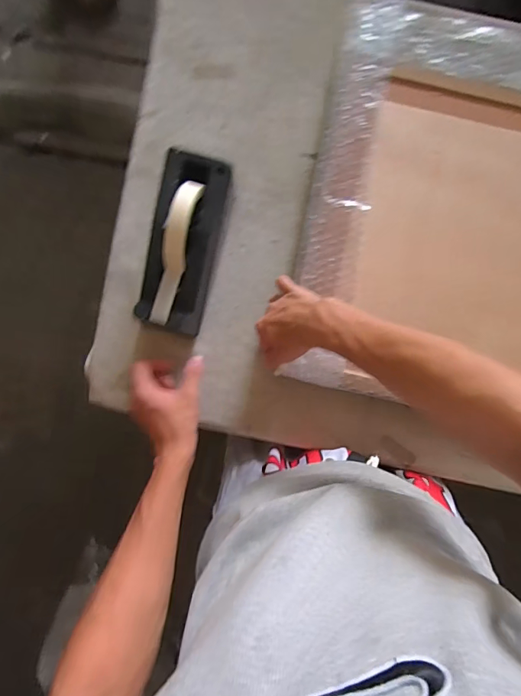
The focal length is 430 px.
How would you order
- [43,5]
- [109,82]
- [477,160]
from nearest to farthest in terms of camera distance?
[477,160] < [43,5] < [109,82]

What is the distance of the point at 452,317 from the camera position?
0.598m

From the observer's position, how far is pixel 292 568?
0.281 m

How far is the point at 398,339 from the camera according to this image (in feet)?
1.156

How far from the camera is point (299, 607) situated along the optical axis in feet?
0.820

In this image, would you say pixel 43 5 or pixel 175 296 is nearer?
pixel 175 296

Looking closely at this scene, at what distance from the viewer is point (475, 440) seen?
306 mm

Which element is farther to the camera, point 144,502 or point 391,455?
point 391,455

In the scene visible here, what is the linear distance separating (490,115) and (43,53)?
4.567ft

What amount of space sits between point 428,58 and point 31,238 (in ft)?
4.236

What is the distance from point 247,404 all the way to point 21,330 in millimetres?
1132

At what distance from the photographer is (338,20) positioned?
54.5cm

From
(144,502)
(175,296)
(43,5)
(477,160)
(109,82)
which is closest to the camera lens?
(144,502)

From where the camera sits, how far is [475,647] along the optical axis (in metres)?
0.198

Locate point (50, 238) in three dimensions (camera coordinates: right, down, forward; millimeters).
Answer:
(-687, -359, 1402)

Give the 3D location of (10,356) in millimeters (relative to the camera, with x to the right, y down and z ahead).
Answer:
(-807, 28, 1379)

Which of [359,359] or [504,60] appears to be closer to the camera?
[359,359]

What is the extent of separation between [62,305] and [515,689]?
1.535 m

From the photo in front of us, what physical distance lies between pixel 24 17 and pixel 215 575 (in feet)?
5.339

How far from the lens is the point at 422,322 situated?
1.944ft

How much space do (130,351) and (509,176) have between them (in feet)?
1.815

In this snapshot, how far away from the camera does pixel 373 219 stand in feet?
1.777

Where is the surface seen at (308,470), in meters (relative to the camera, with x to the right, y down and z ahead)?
(0.055, 0.140, 0.490)
